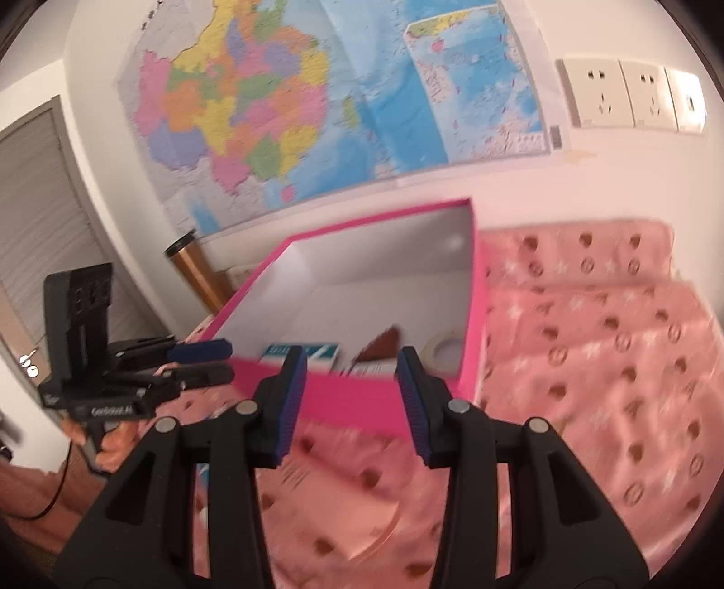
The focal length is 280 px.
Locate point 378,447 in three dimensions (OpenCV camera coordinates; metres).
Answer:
(0.025, 0.149, 0.222)

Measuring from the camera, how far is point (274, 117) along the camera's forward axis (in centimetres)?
37.0

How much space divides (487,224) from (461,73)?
20.1 centimetres

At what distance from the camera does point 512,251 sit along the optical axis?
312 millimetres

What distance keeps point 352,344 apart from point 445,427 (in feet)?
0.905

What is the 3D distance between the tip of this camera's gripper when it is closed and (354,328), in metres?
0.240

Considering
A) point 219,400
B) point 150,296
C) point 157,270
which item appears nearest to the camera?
point 219,400

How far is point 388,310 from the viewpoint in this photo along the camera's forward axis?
0.369 metres

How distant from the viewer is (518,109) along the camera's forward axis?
0.749 feet

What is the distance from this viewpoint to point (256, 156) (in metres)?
0.434

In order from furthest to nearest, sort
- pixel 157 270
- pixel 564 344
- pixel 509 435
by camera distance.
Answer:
pixel 157 270 → pixel 564 344 → pixel 509 435

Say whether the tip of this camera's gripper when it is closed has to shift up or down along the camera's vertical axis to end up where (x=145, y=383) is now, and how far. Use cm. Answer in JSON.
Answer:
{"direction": "down", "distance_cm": 3.0}

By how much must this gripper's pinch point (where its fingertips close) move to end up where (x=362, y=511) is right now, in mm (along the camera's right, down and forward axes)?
(8, 140, 33)

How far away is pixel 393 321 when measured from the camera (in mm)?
347

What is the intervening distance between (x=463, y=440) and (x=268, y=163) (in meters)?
0.478

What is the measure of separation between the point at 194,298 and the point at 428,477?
1.109 meters

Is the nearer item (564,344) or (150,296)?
(564,344)

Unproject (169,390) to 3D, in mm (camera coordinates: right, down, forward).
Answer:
(-121, 71, 148)

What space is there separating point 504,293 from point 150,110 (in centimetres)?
84.8

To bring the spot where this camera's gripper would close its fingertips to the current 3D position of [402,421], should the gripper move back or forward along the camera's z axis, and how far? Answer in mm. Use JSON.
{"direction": "forward", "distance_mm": 64}

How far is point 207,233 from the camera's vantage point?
652 mm

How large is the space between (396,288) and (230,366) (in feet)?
0.895

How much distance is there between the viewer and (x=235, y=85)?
13.97 inches

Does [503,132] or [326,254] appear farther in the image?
[326,254]

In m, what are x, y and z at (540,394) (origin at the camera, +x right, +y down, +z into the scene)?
(0.166, 0.097, 0.188)

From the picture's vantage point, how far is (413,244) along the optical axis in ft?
1.212

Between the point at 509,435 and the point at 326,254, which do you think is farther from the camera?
the point at 326,254
